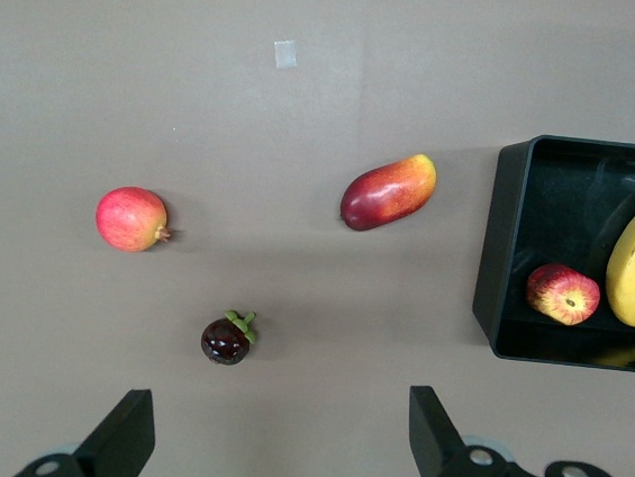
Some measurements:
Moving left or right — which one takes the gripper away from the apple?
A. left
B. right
A.

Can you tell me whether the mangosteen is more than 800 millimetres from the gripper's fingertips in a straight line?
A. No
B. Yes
A.

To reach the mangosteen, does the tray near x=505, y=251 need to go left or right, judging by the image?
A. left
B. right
A.

